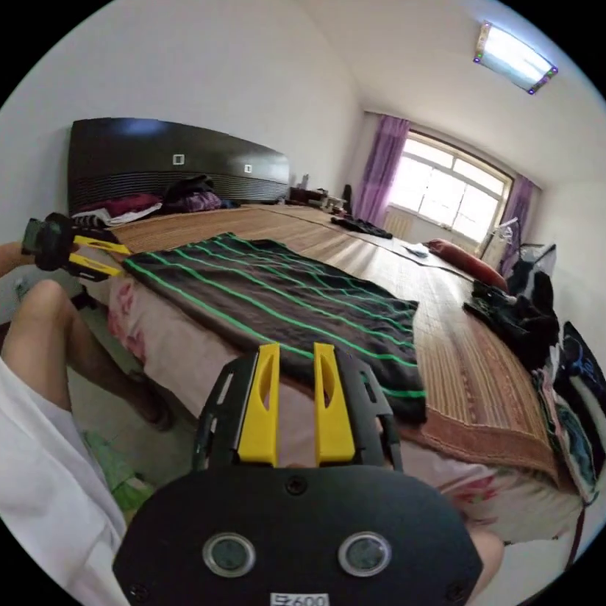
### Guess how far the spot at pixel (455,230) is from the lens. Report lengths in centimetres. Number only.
444.1

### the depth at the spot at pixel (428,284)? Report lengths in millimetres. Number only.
944

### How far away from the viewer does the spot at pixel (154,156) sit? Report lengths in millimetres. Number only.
1164

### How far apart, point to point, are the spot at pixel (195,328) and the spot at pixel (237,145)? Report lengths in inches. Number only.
95.1

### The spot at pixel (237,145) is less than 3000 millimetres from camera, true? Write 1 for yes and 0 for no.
1

